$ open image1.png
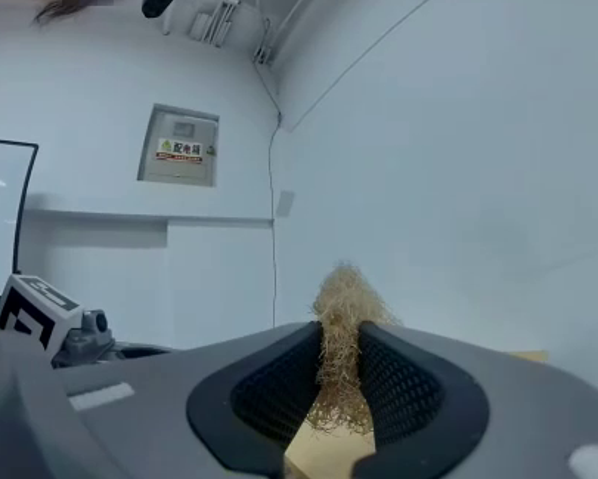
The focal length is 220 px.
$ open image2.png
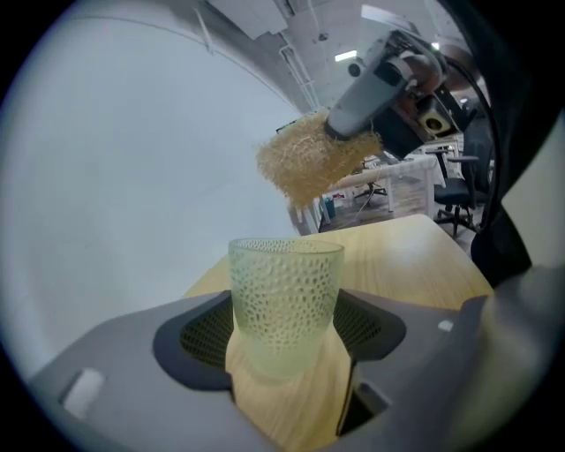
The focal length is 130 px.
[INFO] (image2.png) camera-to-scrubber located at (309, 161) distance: 0.10 metres
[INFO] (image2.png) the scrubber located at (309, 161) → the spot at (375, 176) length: 0.84 metres
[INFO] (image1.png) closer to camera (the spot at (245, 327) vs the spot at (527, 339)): the spot at (527, 339)
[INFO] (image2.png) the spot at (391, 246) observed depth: 0.20 metres
